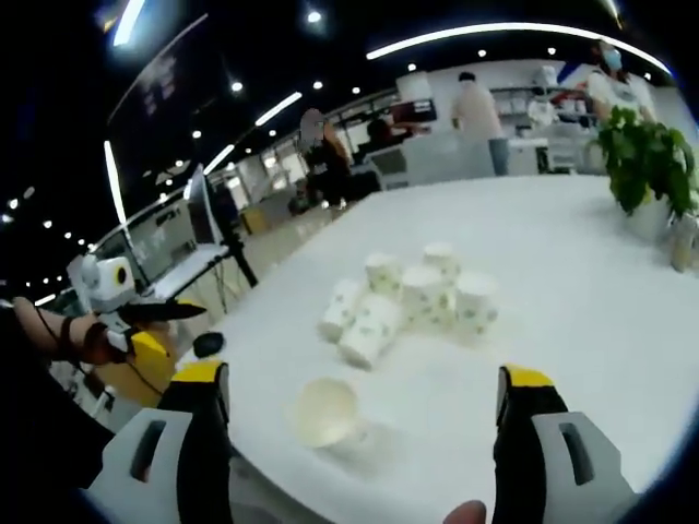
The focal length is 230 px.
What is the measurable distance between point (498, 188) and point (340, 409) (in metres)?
0.91

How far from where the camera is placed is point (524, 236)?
42.3 centimetres

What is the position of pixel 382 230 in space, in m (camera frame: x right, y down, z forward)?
(0.065, -0.109, 0.705)

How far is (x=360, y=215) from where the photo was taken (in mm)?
936

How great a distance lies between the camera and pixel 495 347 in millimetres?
243

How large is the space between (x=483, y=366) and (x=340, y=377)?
7.26 inches

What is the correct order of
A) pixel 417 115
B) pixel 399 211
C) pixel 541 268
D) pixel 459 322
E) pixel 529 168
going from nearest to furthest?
pixel 459 322 < pixel 541 268 < pixel 399 211 < pixel 529 168 < pixel 417 115

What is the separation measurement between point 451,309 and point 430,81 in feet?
17.28

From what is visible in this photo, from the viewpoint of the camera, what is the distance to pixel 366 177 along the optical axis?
4.29 metres

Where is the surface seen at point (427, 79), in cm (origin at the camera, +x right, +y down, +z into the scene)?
(138.2, -393.3, 354.2)

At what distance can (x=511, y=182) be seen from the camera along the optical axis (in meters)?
0.77

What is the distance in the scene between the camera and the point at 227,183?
4707mm

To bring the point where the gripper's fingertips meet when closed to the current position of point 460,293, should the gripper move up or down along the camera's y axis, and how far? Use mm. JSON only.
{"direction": "up", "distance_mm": 25}

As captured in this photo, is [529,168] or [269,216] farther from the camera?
[269,216]

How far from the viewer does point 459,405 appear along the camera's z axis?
0.652ft

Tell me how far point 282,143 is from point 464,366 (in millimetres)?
5916

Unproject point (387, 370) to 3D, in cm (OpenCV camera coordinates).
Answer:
(3.3, 13.4, 27.4)

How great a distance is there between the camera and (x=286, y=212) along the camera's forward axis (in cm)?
501.1

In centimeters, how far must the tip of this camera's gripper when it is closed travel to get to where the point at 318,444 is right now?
9.1

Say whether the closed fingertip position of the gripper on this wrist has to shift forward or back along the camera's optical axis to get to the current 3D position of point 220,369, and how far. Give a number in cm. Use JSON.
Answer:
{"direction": "back", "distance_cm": 4.4}

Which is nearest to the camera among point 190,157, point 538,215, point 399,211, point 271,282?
point 538,215

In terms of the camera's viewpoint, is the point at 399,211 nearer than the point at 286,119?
Yes

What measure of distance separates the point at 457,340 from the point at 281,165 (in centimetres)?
575.2

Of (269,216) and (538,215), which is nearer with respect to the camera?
(538,215)

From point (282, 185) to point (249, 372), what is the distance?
5.56 metres

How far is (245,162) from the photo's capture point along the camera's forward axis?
472.8cm

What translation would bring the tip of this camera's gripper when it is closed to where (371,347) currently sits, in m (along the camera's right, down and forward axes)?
(0.001, 0.042, 0.139)
